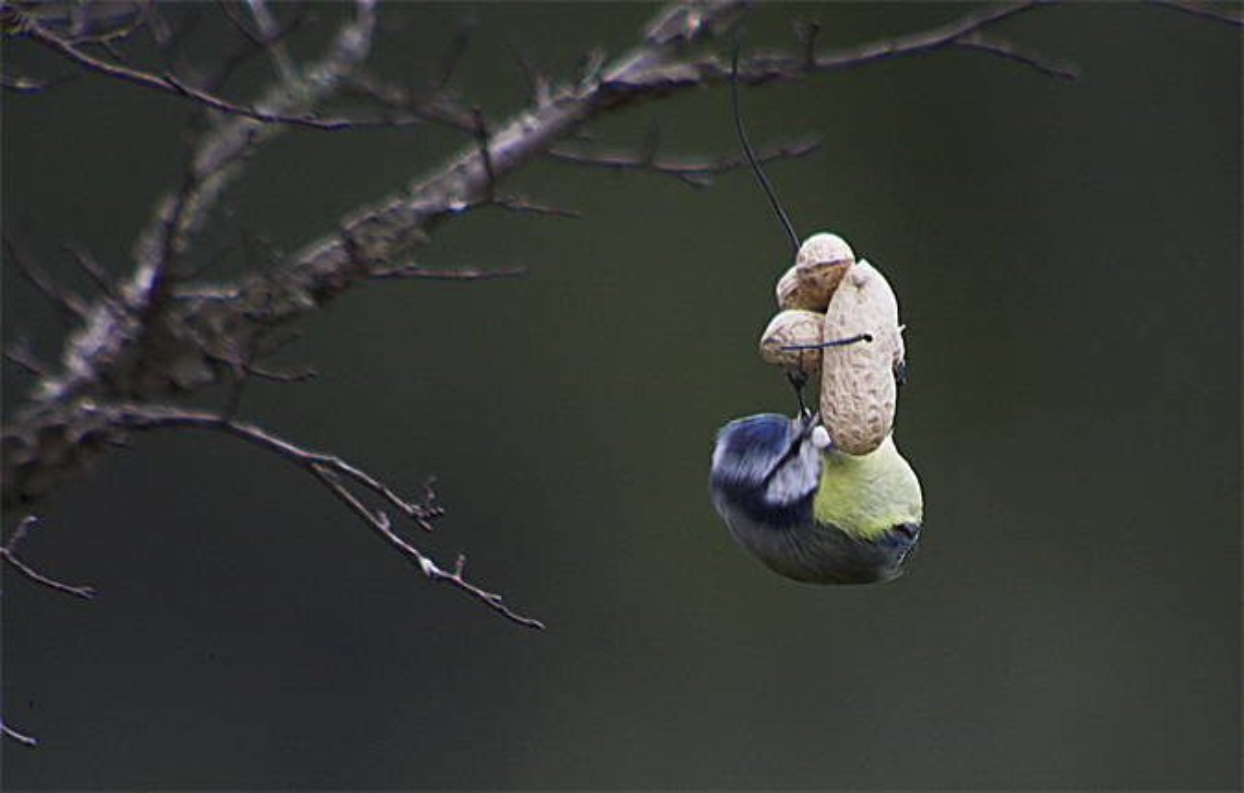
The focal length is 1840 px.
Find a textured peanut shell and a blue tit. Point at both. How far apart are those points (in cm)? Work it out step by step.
Textured peanut shell: at (861, 362), depth ≈ 40.7 cm
Blue tit: at (815, 500), depth ≈ 42.6 cm
Difference in the image plane ≈ 3.3 cm
Depth difference = 42.6 - 40.7 = 1.9 cm
Distance = sqrt(difference in the image plane^2 + depth difference^2) = sqrt(3.3^2 + 1.9^2) = 3.8 cm
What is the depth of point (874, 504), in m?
0.424
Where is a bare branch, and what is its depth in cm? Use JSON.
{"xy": [327, 478], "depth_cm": 45.9}
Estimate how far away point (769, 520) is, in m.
0.432
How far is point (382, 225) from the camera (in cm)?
52.7
